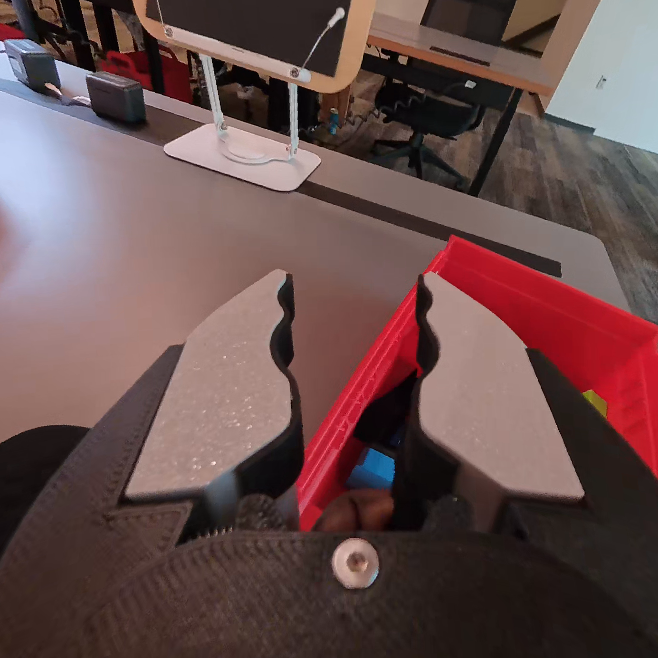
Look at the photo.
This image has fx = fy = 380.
Query: Estimate how far from the lens the spot at pixel (259, 143) is.
Result: around 0.671m
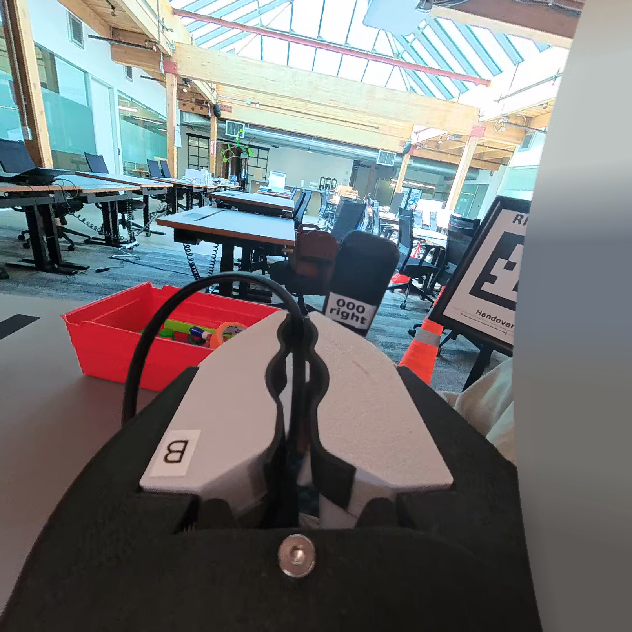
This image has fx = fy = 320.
Query: Estimate how far from the lens the framed sign at (494, 271) is.
Result: around 0.728m
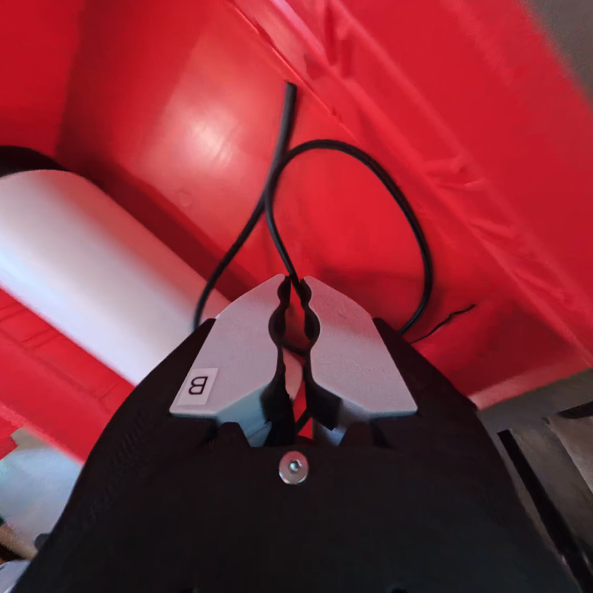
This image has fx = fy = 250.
Query: Estimate how far from the lens the white cylinder at (80, 263) is.
Result: around 0.124m
